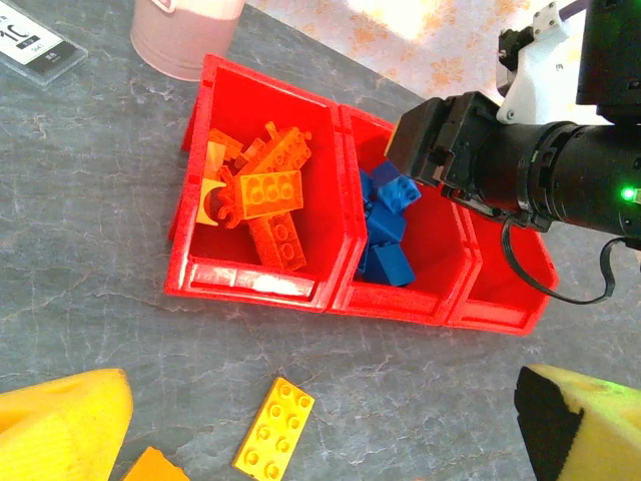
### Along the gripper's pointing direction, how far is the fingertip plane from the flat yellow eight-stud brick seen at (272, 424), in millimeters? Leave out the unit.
116

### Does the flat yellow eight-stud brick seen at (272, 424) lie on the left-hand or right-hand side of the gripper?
left

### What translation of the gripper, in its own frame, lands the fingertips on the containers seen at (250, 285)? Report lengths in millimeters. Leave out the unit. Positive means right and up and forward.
[-49, -76, 166]

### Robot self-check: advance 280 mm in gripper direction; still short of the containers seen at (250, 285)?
nope

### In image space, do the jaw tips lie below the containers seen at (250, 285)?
yep

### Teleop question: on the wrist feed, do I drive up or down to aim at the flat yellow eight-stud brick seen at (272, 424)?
down

